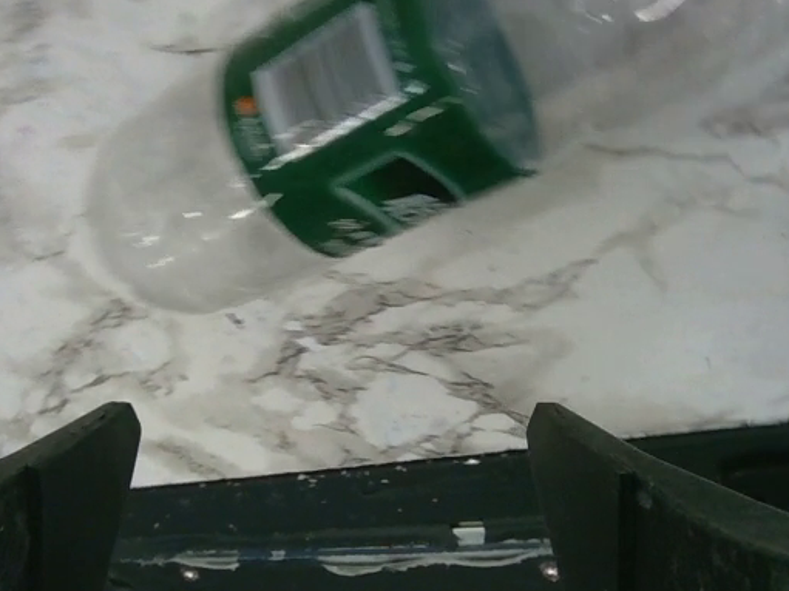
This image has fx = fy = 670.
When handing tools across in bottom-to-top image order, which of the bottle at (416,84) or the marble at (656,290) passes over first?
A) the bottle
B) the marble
B

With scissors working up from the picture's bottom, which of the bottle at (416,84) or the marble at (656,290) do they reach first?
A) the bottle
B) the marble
B

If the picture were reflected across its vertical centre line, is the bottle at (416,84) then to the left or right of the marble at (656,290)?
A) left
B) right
B

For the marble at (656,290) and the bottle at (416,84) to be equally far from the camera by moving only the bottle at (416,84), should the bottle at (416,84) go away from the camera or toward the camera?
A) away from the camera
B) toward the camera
A

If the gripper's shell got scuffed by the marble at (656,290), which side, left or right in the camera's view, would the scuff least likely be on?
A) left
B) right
A

